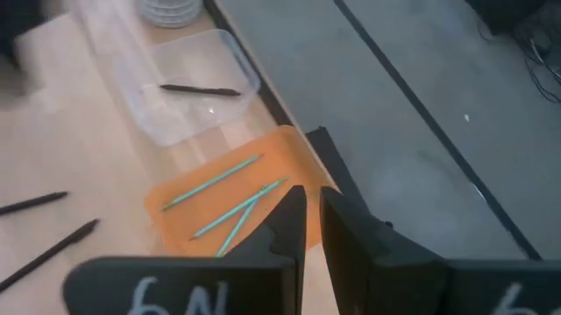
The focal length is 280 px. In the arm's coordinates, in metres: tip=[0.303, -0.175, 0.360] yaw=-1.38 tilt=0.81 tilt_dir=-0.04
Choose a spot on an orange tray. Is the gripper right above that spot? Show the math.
Orange tray: pixel (287, 160)
Spot straight below the gripper: (232, 262)
Gap right in the image ~ 0.084 m
Gap up in the image ~ 0.171 m
Image right, in the arm's axes = (cos(yaw), sin(yaw)) = (cos(-1.38), sin(-1.38)) = (0.190, -0.982)
Image up, in the arm's axes = (-sin(yaw), cos(yaw)) = (0.982, 0.190)
Move = gap right * image right + gap up * image up = 0.084 * (0.190, -0.982) + 0.171 * (0.982, 0.190) = (0.184, -0.050) m
Goal = tip + move = (0.303, -0.175) + (0.184, -0.050) = (0.487, -0.225) m
Distance to move = sqrt(0.184**2 + (-0.050)**2) = 0.191 m
Lined up (within 0.02 m)? 0.191 >= 0.02, so no
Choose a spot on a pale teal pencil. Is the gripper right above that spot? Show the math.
Pale teal pencil: pixel (264, 192)
Spot straight below the gripper: (232, 262)
Gap right in the image ~ 0.045 m
Gap up in the image ~ 0.111 m
Image right, in the arm's axes = (cos(yaw), sin(yaw)) = (cos(-1.38), sin(-1.38)) = (0.190, -0.982)
Image up, in the arm's axes = (-sin(yaw), cos(yaw)) = (0.982, 0.190)
Move = gap right * image right + gap up * image up = 0.045 * (0.190, -0.982) + 0.111 * (0.982, 0.190) = (0.118, -0.023) m
Goal = tip + move = (0.303, -0.175) + (0.118, -0.023) = (0.421, -0.198) m
Distance to move = sqrt(0.118**2 + (-0.023)**2) = 0.120 m
Lined up (within 0.02 m)? 0.120 >= 0.02, so no
